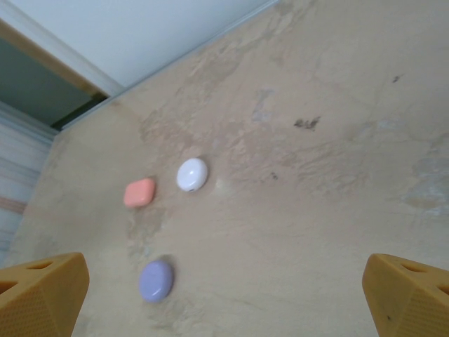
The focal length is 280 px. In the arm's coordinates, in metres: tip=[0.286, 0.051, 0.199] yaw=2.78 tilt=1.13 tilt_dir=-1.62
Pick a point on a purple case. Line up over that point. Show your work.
Purple case: at (156, 280)
Where the gripper would land: (352, 311)
Offset right in the picture ≈ -0.216 m
Offset up in the picture ≈ 0.042 m
Picture right, in the arm's axes = (cos(yaw), sin(yaw)) = (cos(2.78), sin(2.78)) = (-0.935, 0.354)
Picture up, in the arm's axes = (-sin(yaw), cos(yaw)) = (-0.354, -0.935)
Move = offset right * picture right + offset up * picture up = -0.216 * (-0.935, 0.354) + 0.042 * (-0.354, -0.935) = (0.187, -0.116) m
Target = tip + move = (0.286, 0.051) + (0.187, -0.116) = (0.473, -0.065) m
Length of the move = sqrt(0.187^2 + (-0.116)^2) = 0.220 m
Lined up before moving (within 0.02 m)? 0.220 >= 0.02, so no
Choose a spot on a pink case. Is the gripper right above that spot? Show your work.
Pink case: at (139, 192)
Where the gripper would land: (352, 311)
Offset right in the picture ≈ -0.274 m
Offset up in the picture ≈ 0.179 m
Picture right, in the arm's axes = (cos(yaw), sin(yaw)) = (cos(2.78), sin(2.78)) = (-0.935, 0.354)
Picture up, in the arm's axes = (-sin(yaw), cos(yaw)) = (-0.354, -0.935)
Move = offset right * picture right + offset up * picture up = -0.274 * (-0.935, 0.354) + 0.179 * (-0.354, -0.935) = (0.193, -0.264) m
Target = tip + move = (0.286, 0.051) + (0.193, -0.264) = (0.479, -0.213) m
Length of the move = sqrt(0.193^2 + (-0.264)^2) = 0.327 m
Lined up (within 0.02 m)? 0.327 >= 0.02, so no
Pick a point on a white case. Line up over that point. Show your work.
White case: at (191, 174)
Where the gripper would land: (352, 311)
Offset right in the picture ≈ -0.166 m
Offset up in the picture ≈ 0.175 m
Picture right, in the arm's axes = (cos(yaw), sin(yaw)) = (cos(2.78), sin(2.78)) = (-0.935, 0.354)
Picture up, in the arm's axes = (-sin(yaw), cos(yaw)) = (-0.354, -0.935)
Move = offset right * picture right + offset up * picture up = -0.166 * (-0.935, 0.354) + 0.175 * (-0.354, -0.935) = (0.093, -0.222) m
Target = tip + move = (0.286, 0.051) + (0.093, -0.222) = (0.379, -0.171) m
Length of the move = sqrt(0.093^2 + (-0.222)^2) = 0.241 m
Lined up before moving (within 0.02 m)? 0.241 >= 0.02, so no
